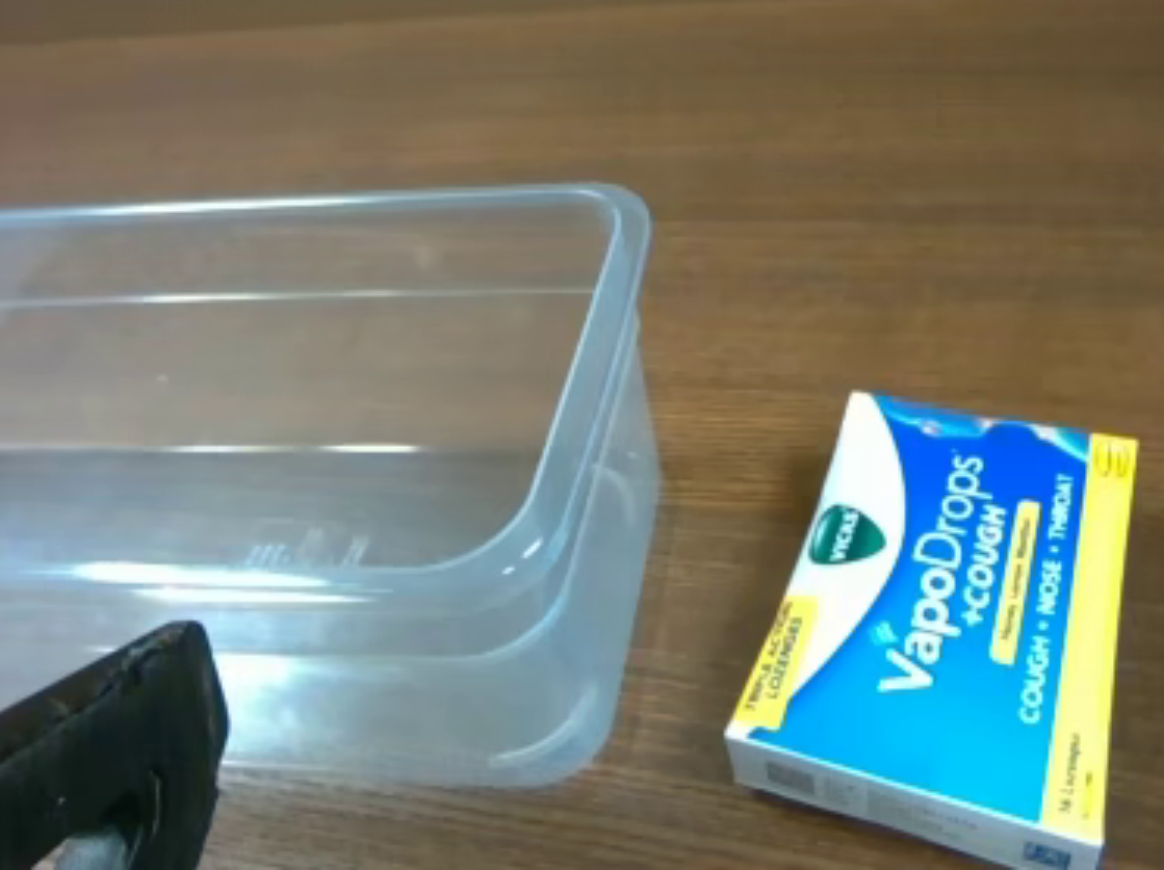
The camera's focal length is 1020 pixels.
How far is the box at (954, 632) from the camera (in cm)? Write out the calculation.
Real size ~ 7.6 cm
Edges: (785, 603), (1111, 659)
Apparent size = sqrt((1111 - 785)**2 + (659 - 603)**2) = 331 px
Depth = focal length * real size / apparent size = 1020 * 7.6 / 331 = 23.4 cm
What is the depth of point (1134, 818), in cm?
23.1
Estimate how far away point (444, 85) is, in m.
0.568
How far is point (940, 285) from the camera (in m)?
0.385
